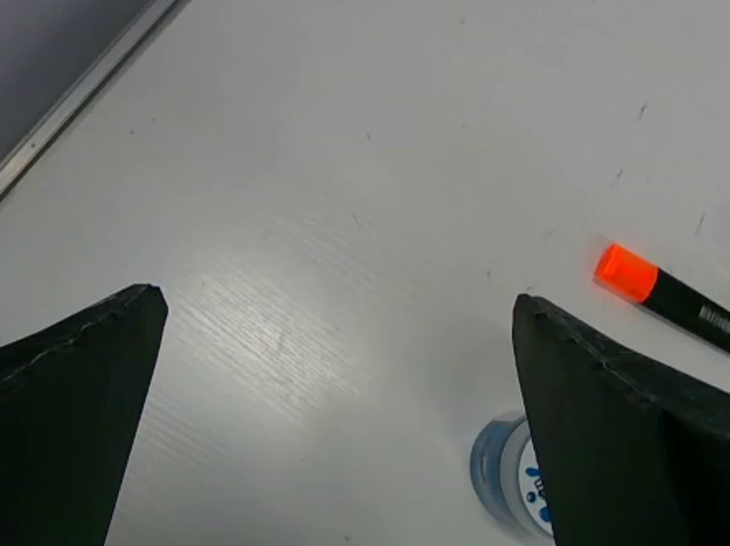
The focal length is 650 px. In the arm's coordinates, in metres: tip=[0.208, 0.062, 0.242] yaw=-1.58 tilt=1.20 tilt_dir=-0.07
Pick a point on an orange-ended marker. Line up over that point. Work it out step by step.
Orange-ended marker: at (630, 276)
Spot straight below the gripper: (287, 385)
Offset right in the image ~ 0.206 m
Offset up in the image ~ 0.068 m
Image right, in the arm's axes = (cos(yaw), sin(yaw)) = (cos(-1.58), sin(-1.58)) = (-0.009, -1.000)
Image up, in the arm's axes = (-sin(yaw), cos(yaw)) = (1.000, -0.009)
Move = offset right * image right + offset up * image up = 0.206 * (-0.009, -1.000) + 0.068 * (1.000, -0.009) = (0.066, -0.207) m
New position = tip + move = (0.208, 0.062) + (0.066, -0.207) = (0.274, -0.145) m
Distance to move = sqrt(0.066**2 + (-0.207)**2) = 0.217 m
Lined up before moving (within 0.02 m)? 0.217 >= 0.02, so no
